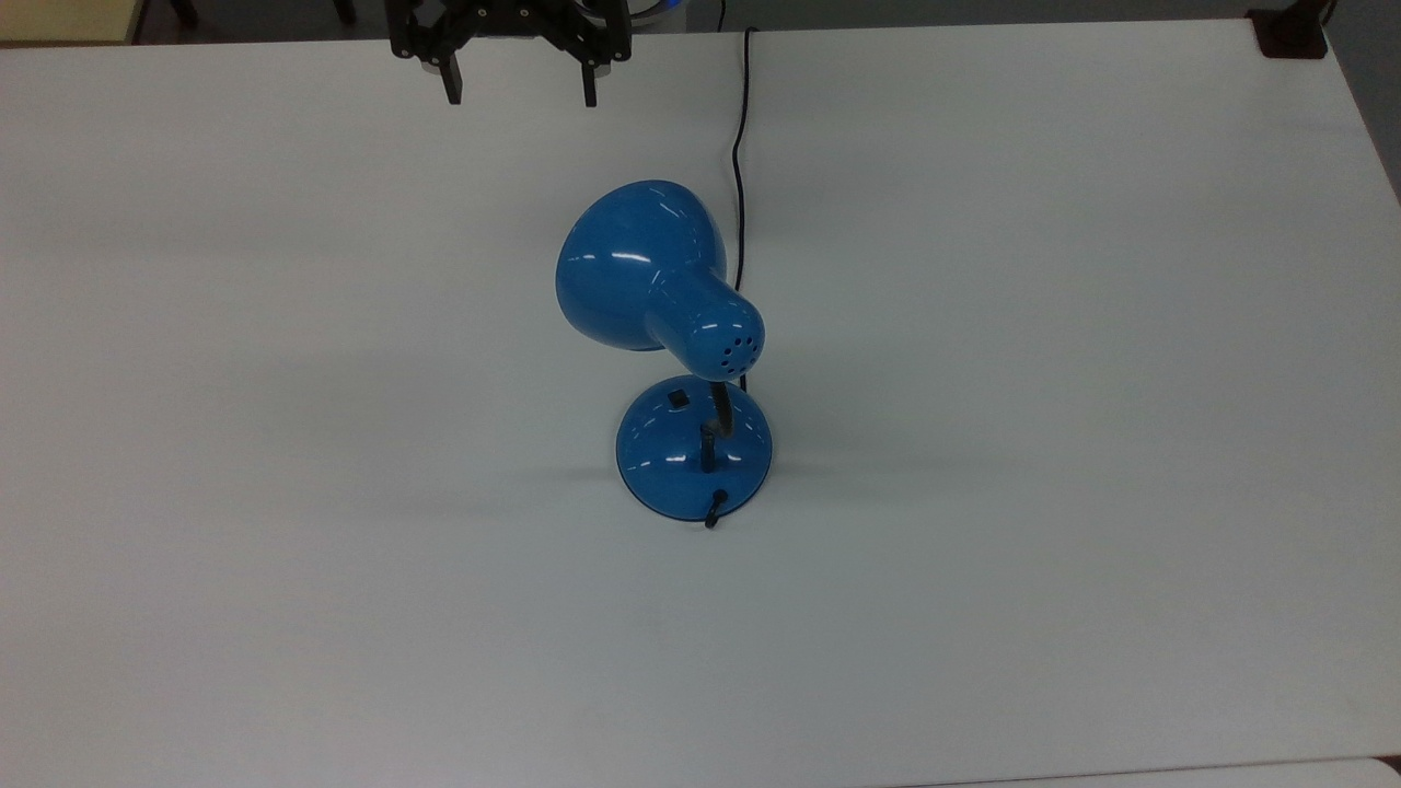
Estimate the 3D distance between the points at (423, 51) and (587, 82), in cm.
10.6
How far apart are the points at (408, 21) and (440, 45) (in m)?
0.024
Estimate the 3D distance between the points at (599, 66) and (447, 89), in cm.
10.5
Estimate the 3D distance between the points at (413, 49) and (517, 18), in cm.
8.0
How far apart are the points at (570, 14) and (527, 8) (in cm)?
4.2
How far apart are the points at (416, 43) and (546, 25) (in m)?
0.091
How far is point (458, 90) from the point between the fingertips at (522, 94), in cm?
4.4
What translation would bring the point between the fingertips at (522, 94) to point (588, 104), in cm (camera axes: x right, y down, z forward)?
4.6, 0.9, -0.7
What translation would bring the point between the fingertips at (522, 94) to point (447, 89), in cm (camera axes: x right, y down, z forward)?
-4.7, 0.2, -2.0
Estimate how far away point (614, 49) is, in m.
0.623
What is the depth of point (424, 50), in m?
0.630
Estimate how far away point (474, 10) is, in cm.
58.5
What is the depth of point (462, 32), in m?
0.603
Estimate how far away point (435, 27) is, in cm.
63.2
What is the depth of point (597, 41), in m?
0.631
